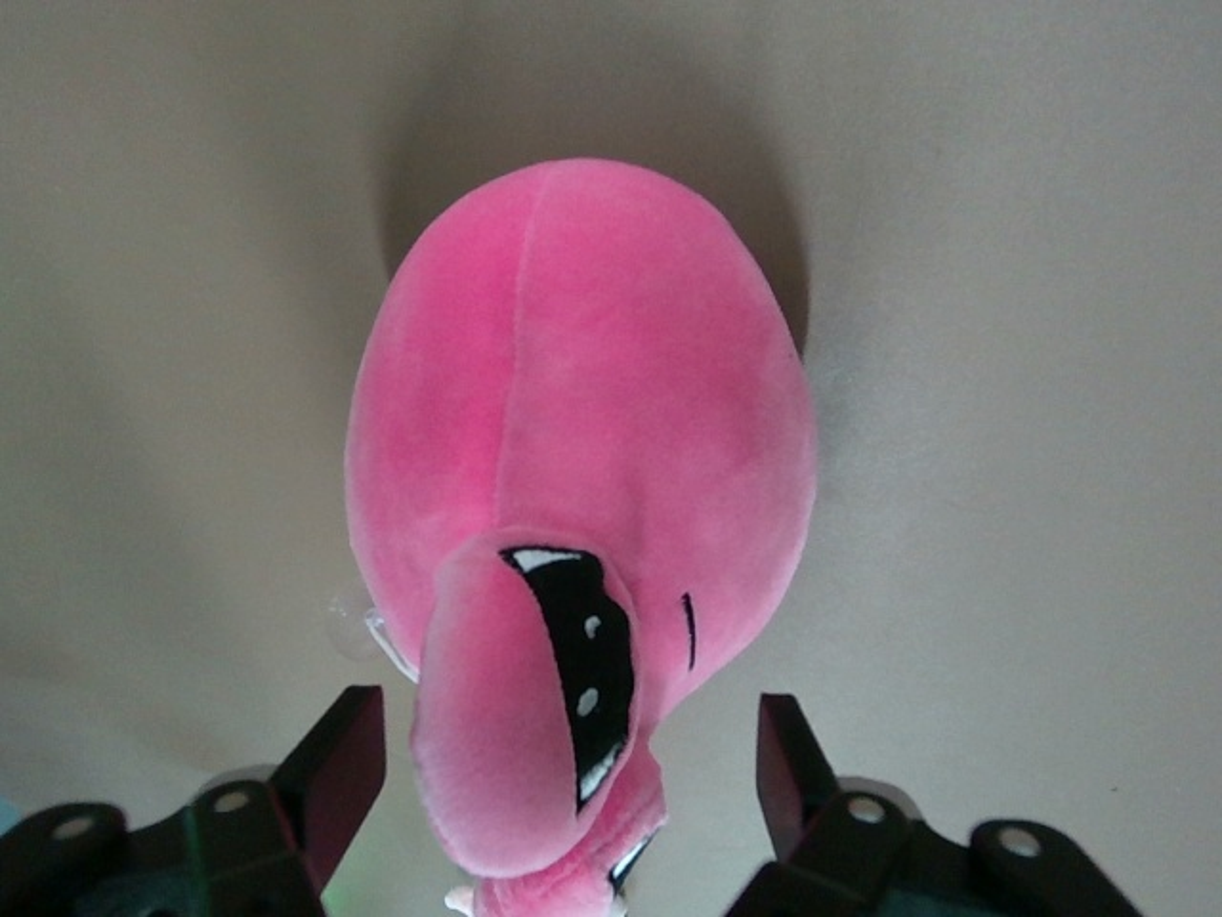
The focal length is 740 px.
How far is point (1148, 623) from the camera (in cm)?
29.5
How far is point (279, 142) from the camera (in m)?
0.25
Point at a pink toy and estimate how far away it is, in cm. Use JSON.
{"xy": [583, 428], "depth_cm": 15.5}
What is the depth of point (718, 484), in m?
0.17
